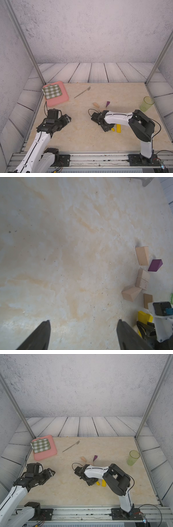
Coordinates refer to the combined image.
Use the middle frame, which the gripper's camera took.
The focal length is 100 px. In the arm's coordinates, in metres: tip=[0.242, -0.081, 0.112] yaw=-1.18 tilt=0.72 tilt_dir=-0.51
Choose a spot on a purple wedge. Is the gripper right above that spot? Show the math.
Purple wedge: at (155, 265)
Spot straight below the gripper: (48, 295)
Error right in the picture ≈ 0.396 m
Error up in the picture ≈ 0.047 m
Picture right, in the arm's axes = (cos(yaw), sin(yaw)) = (cos(-1.18), sin(-1.18)) = (0.381, -0.925)
Picture up, in the arm's axes = (-sin(yaw), cos(yaw)) = (0.925, 0.381)
Move = error right × picture right + error up × picture up = 0.396 × (0.381, -0.925) + 0.047 × (0.925, 0.381) = (0.194, -0.348) m
Goal = tip + move = (0.242, -0.081) + (0.194, -0.348) = (0.436, -0.429) m
Distance to move = √(0.194² + (-0.348)²) = 0.398 m
Lined up (within 0.02 m)? 0.398 ≥ 0.02, so no
